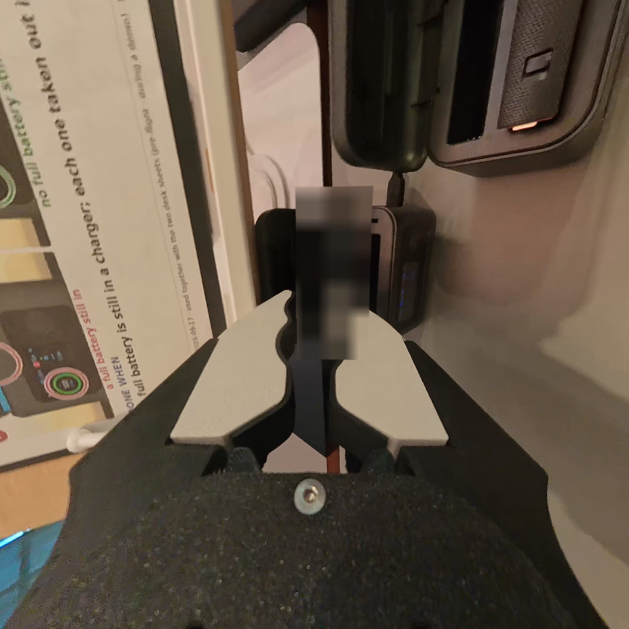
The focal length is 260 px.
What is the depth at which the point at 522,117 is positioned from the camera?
0.259 ft

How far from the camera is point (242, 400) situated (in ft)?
0.23

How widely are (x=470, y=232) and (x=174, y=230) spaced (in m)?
0.15

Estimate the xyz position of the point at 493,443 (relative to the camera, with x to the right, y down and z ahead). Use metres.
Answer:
(0.043, 0.031, 0.063)

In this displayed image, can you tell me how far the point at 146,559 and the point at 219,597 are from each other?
0.043 feet

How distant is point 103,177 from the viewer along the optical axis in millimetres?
109

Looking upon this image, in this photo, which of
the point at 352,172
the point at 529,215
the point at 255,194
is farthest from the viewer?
the point at 255,194

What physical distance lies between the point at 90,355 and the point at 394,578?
148 millimetres

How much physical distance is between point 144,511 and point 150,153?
12.7 centimetres

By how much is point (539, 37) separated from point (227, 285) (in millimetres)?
129

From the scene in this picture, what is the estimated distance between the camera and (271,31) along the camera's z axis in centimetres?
20.3

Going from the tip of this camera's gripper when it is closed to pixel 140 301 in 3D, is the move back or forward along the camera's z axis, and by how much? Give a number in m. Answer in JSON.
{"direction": "back", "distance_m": 0.018}

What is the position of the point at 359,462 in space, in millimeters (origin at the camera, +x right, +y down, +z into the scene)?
(41, 137, 244)

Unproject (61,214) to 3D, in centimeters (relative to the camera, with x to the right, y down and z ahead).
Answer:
(-10.4, -4.1, 10.8)

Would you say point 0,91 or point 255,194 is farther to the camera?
point 255,194

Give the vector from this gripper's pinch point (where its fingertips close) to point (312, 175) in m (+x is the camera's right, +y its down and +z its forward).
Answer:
(-0.001, -0.100, 0.065)

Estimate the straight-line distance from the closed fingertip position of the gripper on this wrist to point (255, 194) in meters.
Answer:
0.16

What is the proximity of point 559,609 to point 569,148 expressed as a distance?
0.393 feet

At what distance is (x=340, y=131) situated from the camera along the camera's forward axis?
0.09 m

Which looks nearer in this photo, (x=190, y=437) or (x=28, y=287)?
(x=190, y=437)

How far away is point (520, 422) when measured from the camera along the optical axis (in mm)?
149

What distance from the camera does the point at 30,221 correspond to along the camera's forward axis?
10.6 centimetres

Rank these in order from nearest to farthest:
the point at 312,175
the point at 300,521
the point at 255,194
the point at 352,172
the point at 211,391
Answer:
1. the point at 300,521
2. the point at 211,391
3. the point at 352,172
4. the point at 312,175
5. the point at 255,194

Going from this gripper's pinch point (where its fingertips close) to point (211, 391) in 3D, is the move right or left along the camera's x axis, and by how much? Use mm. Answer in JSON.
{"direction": "left", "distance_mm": 28}

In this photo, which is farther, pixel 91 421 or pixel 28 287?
pixel 91 421

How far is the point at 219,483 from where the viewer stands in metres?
0.05

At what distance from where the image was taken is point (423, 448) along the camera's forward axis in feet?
0.20
